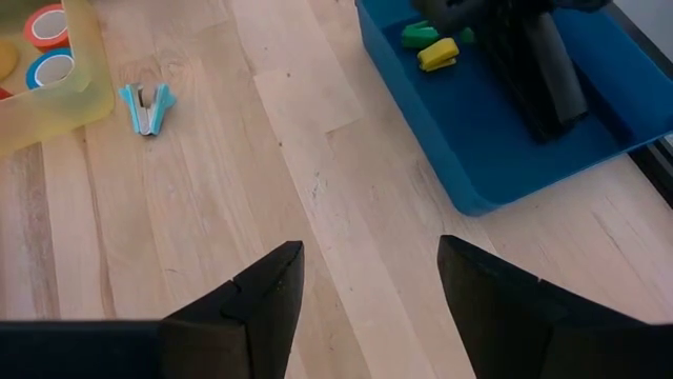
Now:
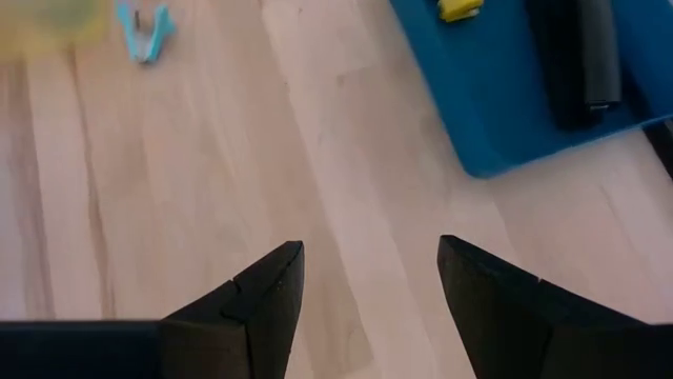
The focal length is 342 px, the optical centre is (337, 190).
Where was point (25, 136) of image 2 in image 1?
[41, 213]
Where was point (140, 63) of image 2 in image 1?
[144, 135]
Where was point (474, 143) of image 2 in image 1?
[462, 188]
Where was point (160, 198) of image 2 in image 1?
[166, 263]
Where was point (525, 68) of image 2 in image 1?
[506, 108]
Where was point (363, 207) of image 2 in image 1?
[361, 257]
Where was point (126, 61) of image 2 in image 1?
[131, 134]
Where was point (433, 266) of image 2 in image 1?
[436, 312]
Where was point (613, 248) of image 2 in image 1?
[617, 279]
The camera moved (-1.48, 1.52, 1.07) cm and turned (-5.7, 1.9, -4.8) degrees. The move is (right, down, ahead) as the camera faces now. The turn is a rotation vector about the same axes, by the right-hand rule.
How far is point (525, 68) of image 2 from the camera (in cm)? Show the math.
Same point in image 1: (506, 108)
Lens distortion: small
Corrected for the turn = (506, 108) rotated by (5.7, -1.9, 4.8) degrees = (504, 87)
Parallax in x = 504 − 525 = -21 px
Pixels from centre = 504 − 337 = 167 px
Depth = (focal length × move right − pixels from centre × move ahead) ÷ parallax = (342 × (-1.48) − 167 × 1.07) ÷ (-21) = (-506.16 − 178.69) ÷ (-21) = -684.85 ÷ (-21) = 32.6 cm
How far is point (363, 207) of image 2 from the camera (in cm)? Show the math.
Same point in image 1: (361, 257)
Lens distortion: small
Corrected for the turn = (361, 257) rotated by (5.7, -1.9, 4.8) degrees = (345, 223)
Parallax in x = 345 − 363 = -18 px
Pixels from centre = 345 − 337 = 8 px
Depth = (focal length × move right − pixels from centre × move ahead) ÷ parallax = (342 × (-1.48) − 8 × 1.07) ÷ (-18) = (-506.16 − 8.56) ÷ (-18) = -514.72 ÷ (-18) = 28.6 cm
